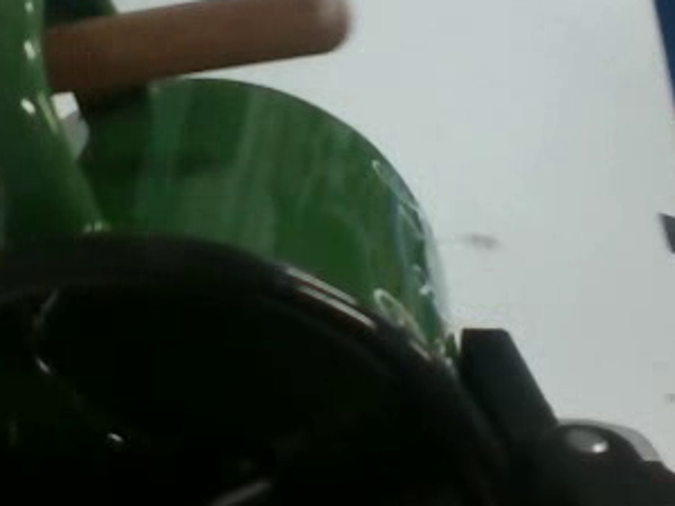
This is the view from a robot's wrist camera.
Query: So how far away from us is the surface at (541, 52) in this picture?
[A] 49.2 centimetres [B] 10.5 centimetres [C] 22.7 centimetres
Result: A
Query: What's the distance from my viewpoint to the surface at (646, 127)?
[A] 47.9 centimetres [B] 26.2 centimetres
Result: A
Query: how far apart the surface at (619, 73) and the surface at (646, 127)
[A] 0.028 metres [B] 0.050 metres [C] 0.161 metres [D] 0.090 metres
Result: A
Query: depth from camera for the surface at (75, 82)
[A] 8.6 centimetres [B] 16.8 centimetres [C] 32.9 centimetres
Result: B
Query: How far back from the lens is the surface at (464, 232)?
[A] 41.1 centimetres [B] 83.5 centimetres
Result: A
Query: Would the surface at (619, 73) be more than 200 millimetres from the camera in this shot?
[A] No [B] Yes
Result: B
